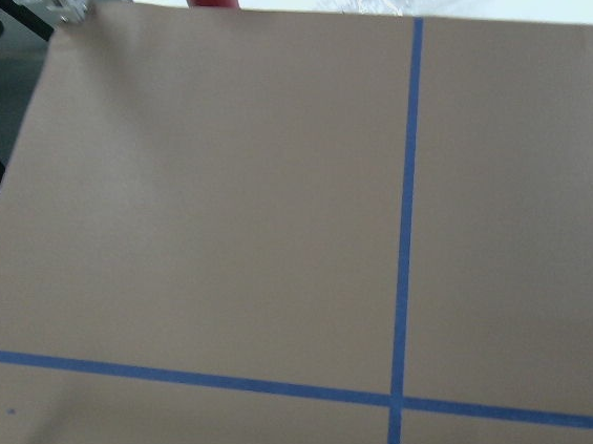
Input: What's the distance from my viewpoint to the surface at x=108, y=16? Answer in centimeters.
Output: It's roughly 55.7 cm from the lens.
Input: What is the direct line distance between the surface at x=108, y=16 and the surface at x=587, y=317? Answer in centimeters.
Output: About 57.0 cm apart.
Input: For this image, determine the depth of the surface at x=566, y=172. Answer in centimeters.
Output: About 44.7 cm.
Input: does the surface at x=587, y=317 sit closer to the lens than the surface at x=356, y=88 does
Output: Yes.
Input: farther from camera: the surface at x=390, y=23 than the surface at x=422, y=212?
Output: Yes.
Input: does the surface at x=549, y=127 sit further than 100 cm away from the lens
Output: No.
